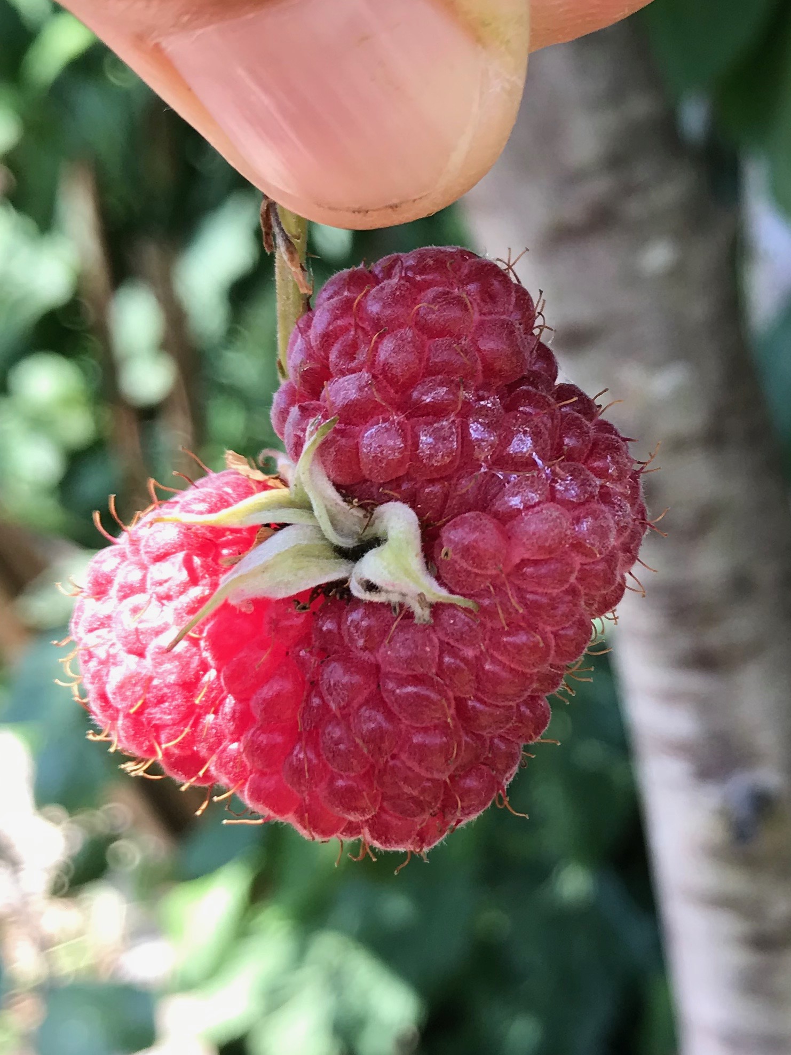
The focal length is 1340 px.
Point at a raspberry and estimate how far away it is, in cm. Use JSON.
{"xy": [427, 502], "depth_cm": 6.1}
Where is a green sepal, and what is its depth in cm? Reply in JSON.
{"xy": [277, 571], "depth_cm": 6.0}
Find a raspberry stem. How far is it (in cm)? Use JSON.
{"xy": [290, 276], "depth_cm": 6.4}
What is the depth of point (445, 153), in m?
0.06
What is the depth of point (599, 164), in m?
0.10
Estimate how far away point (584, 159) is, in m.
0.10
